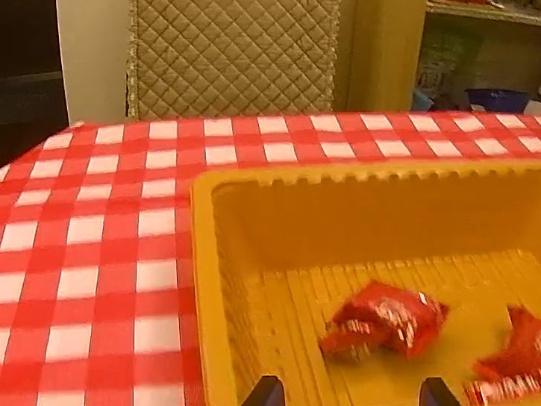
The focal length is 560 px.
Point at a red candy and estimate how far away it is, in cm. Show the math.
Position in the image: (395, 318)
Endpoints: (333, 317), (443, 320)
Size in the image = sqrt((443 - 333)^2 + (320 - 317)^2) = 110 px
Real size ≈ 6.3 cm
Depth = focal length * real size / size in the image = 560 * 6.3 / 110 = 32.1 cm
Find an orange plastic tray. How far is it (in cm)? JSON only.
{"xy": [482, 237], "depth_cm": 40.6}
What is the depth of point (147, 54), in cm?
100.3
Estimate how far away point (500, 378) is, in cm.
29.4
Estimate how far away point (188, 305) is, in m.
0.34
